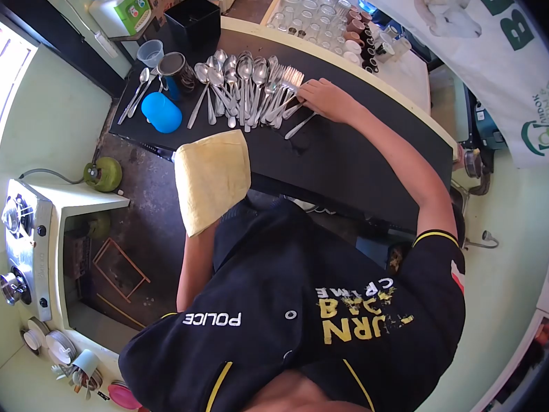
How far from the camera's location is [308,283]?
0.273 metres

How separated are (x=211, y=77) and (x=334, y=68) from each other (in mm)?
380

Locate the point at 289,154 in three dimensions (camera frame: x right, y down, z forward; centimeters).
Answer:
(3.9, -13.2, 53.1)

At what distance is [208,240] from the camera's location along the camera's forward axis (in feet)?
1.356

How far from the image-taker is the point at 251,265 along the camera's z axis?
0.361 m

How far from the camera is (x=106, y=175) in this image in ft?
3.545

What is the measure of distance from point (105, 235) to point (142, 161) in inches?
27.64

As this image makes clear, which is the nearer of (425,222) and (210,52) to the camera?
(425,222)

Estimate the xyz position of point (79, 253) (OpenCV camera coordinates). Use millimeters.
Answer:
(-1577, 400, 1162)

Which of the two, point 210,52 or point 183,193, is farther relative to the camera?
point 210,52

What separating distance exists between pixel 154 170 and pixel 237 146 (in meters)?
1.282

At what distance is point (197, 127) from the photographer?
1.557 ft

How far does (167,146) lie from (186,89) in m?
0.155

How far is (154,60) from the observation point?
0.405m

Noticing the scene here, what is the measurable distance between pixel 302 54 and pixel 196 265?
2.144 ft

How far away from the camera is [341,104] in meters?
0.432

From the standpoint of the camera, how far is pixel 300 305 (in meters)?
0.227

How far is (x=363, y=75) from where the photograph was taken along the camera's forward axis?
581 millimetres

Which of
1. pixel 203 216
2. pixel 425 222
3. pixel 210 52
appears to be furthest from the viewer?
pixel 210 52

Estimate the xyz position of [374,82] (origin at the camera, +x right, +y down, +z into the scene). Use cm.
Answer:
(36.0, -42.6, 59.6)

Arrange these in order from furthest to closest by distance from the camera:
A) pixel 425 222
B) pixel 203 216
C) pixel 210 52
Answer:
pixel 210 52 > pixel 203 216 > pixel 425 222

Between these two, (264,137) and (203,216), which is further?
(264,137)

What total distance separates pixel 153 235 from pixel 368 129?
1593mm
